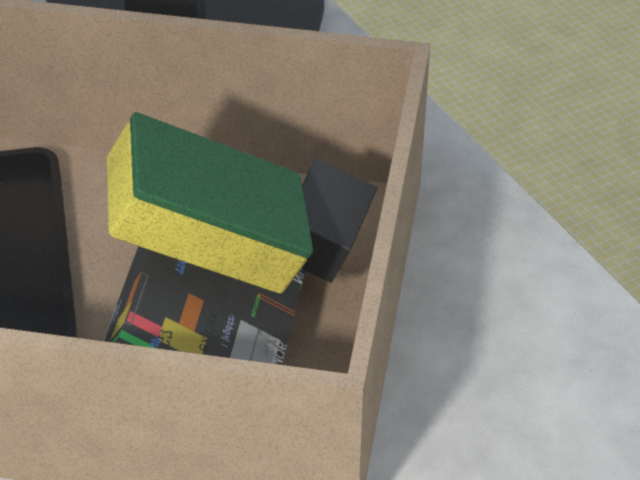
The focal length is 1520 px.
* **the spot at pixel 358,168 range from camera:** 1062 millimetres.
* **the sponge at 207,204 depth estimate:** 842 millimetres.
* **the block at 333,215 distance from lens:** 923 millimetres.
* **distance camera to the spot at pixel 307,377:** 782 millimetres.
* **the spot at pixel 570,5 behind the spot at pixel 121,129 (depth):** 1778 millimetres.
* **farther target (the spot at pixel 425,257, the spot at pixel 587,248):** The spot at pixel 587,248.
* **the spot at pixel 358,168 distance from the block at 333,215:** 145 millimetres.
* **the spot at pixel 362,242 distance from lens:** 1024 millimetres.
